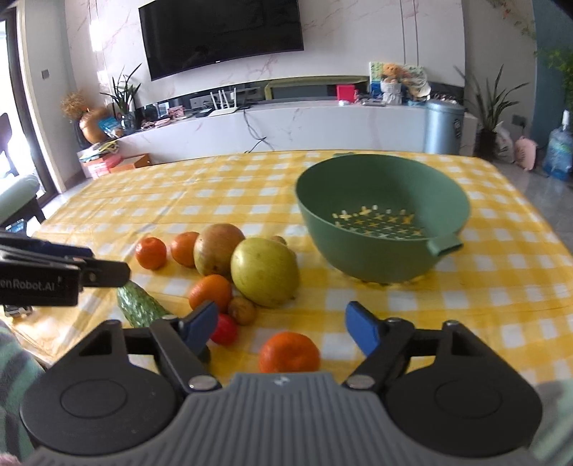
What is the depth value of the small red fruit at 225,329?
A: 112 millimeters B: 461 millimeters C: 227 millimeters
C: 227 millimeters
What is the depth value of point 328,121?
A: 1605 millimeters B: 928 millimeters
A: 1605 millimeters
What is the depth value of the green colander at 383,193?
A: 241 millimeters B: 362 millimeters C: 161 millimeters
B: 362 millimeters
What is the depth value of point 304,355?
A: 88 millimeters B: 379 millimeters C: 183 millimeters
C: 183 millimeters
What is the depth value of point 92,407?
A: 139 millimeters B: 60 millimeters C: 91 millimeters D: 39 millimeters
D: 39 millimeters
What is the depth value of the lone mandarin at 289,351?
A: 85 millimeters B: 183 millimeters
B: 183 millimeters
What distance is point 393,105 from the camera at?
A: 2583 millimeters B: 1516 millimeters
B: 1516 millimeters
